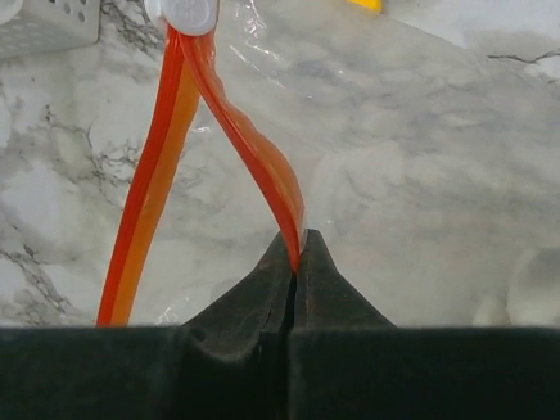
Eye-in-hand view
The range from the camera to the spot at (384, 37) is 32.9 cm.
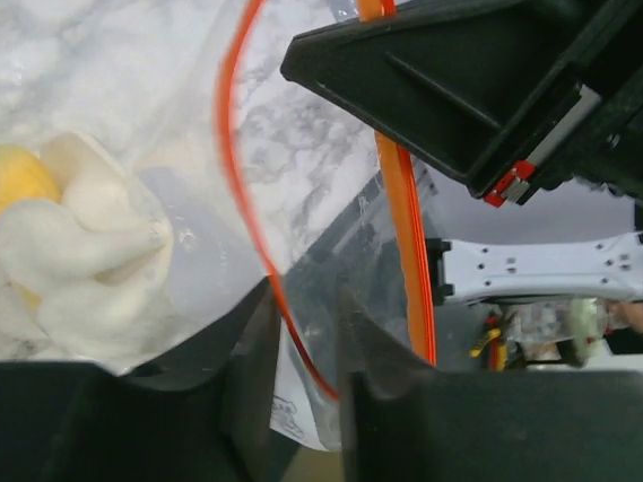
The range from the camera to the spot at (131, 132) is 39.4 cm.
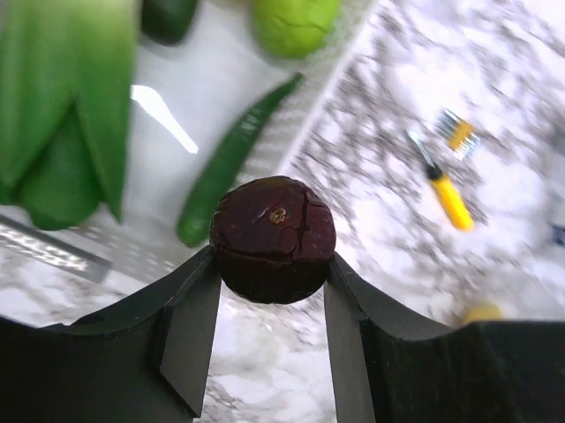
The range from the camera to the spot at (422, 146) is 38.2 cm.
